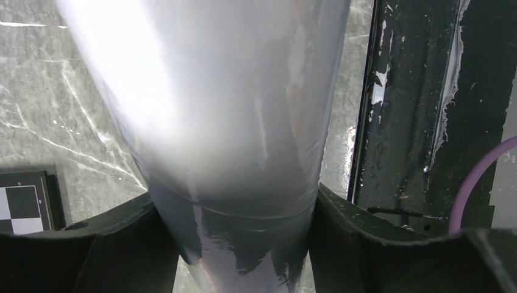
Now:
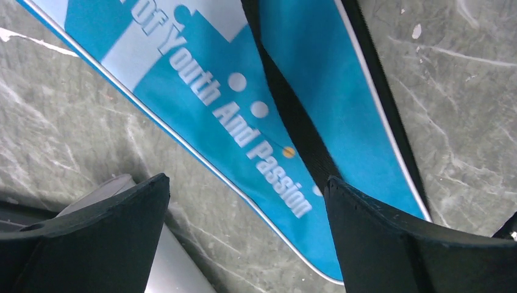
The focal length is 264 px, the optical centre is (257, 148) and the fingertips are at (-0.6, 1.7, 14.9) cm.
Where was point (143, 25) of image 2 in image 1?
out of view
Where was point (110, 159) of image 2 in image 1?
[51, 106]
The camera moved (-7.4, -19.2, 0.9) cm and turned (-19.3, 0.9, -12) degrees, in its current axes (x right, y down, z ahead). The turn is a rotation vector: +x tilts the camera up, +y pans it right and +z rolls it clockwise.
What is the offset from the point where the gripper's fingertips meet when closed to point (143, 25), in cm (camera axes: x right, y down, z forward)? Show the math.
Same point in image 1: out of view, so can't triangulate
Depth ≈ 17.2 cm
Right of the camera = (x - centre x) · depth / focal length = (143 - 257) · 17.2 / 264 = -7.4 cm
Down from the camera = (y - centre y) · depth / focal length = (25 - 148) · 17.2 / 264 = -8.0 cm
Offset = (right, down, depth) - fingertips = (-7.4, -8.0, 17.2) - (-0.6, 1.7, 14.9) = (-6.8, -9.7, 2.3) cm
Between the fingers? no
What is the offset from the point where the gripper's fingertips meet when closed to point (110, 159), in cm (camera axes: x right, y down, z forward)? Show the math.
Same point in image 1: (51, 106)
Lens distortion: small
Corrected for the turn = (51, 106) rotated by (19.3, -0.9, 12) degrees = (37, -48)
Disparity in y = -48 - 159 = -207 px
Pixels from centre = -48 - 148 = -196 px
Depth = (focal length · move down - pixels from centre · move ahead) / disparity = (264 · (-19.2) - (-196) · 0.9) / (-207) = (-5068.8 - (-176.4)) / (-207) = -4892.4 / (-207) = 23.6 cm
Right of the camera ≈ -13.3 cm
Down from the camera ≈ 1.0 cm
Offset = (right, down, depth) - fingertips = (-13.3, 1.0, 23.6) - (-0.6, 1.7, 14.9) = (-12.7, -0.7, 8.7) cm
Between the fingers? no
